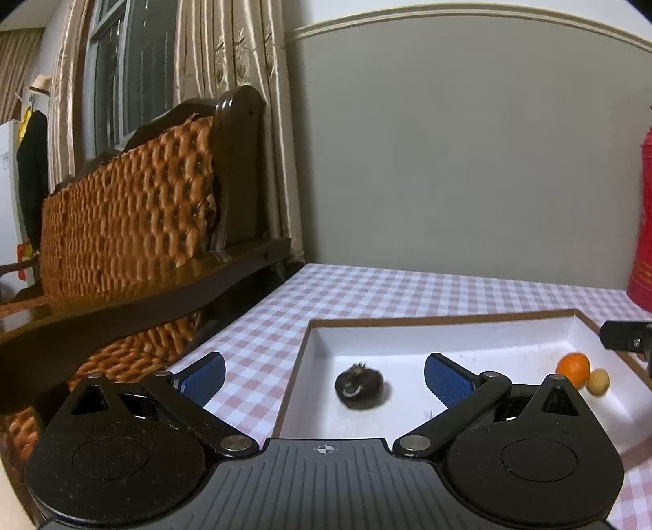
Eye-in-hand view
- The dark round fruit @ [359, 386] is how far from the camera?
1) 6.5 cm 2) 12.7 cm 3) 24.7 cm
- 3
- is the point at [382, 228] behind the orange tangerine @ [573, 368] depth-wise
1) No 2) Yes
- 2
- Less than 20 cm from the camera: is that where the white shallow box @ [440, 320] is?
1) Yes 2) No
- 2
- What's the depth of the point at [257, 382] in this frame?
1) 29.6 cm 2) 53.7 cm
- 1
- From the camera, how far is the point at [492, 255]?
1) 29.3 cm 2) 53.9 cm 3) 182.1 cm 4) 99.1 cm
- 2
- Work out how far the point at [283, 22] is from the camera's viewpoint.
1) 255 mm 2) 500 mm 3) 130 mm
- 2
